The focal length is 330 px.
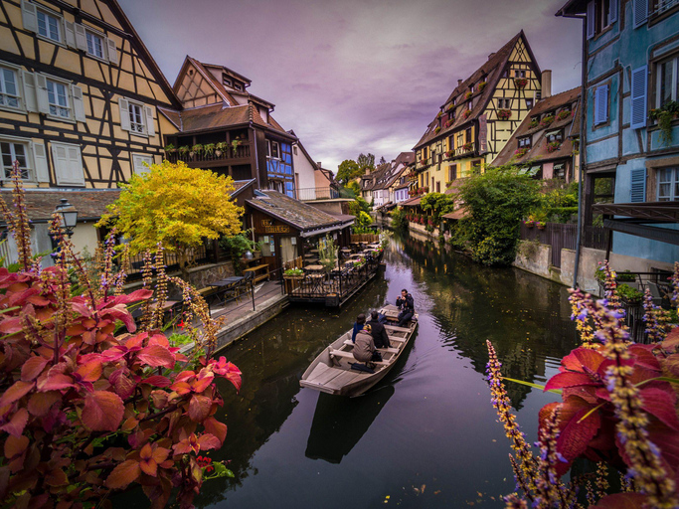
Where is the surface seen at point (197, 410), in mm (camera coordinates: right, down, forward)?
(-744, 810, 1660)

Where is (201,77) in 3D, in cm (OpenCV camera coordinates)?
(-1046, -1338, 2402)

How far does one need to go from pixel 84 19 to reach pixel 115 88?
10.6 ft

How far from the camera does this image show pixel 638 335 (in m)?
8.42

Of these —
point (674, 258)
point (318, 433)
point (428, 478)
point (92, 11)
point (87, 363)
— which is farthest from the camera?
point (92, 11)

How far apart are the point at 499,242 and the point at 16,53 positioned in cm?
2723

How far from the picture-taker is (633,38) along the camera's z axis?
38.6 feet

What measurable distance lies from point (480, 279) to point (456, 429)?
13.8 meters

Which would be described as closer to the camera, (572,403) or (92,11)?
(572,403)

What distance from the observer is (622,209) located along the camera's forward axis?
9.35 m

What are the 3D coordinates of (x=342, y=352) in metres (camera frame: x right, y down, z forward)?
(0.06, 2.54, 8.47)

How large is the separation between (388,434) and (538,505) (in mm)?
5921

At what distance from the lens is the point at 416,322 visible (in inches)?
446

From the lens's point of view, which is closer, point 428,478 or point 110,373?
point 110,373

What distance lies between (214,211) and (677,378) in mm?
12271

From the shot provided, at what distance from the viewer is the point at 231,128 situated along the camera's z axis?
21150 millimetres

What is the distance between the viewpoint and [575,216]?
17.6 m

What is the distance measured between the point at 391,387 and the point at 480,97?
34729mm

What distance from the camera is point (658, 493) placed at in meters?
0.96

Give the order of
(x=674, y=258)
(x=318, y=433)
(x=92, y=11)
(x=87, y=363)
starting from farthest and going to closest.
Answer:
(x=92, y=11) → (x=674, y=258) → (x=318, y=433) → (x=87, y=363)

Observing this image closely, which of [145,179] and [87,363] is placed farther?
[145,179]

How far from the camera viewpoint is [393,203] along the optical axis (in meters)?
68.9

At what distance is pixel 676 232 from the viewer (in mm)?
7952
